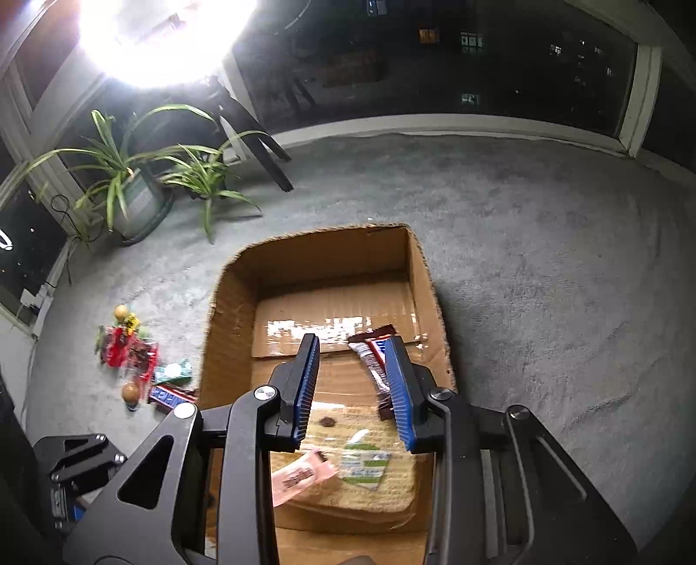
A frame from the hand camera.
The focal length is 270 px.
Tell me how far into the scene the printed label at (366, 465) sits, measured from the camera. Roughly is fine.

Estimated at 14 cm.

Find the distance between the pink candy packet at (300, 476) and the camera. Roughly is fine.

Maybe 13 cm.

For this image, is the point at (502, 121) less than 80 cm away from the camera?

yes

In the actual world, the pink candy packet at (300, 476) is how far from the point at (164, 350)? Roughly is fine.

I'd say 23 cm.

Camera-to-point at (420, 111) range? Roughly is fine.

Maybe 42 cm.

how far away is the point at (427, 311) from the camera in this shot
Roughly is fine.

Somewhere near 19 cm.

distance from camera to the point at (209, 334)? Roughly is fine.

About 19 cm.

